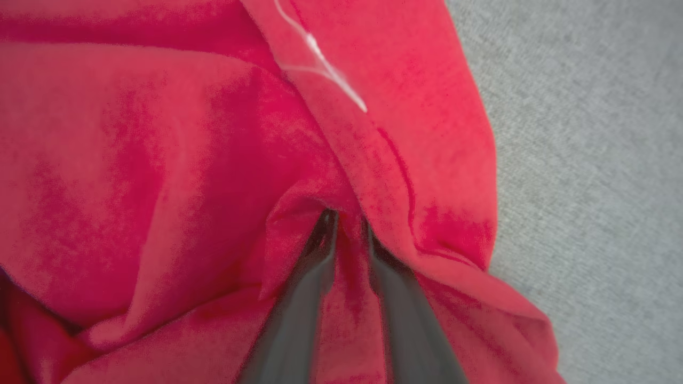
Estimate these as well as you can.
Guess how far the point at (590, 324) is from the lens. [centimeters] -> approx. 10.3 centimeters
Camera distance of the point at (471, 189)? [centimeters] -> approx. 8.4 centimeters
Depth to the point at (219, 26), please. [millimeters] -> approx. 70 millimeters
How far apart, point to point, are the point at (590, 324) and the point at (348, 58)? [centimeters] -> approx. 14.0 centimeters
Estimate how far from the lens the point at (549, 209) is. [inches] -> approx. 3.6 inches
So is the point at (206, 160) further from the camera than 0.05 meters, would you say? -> yes
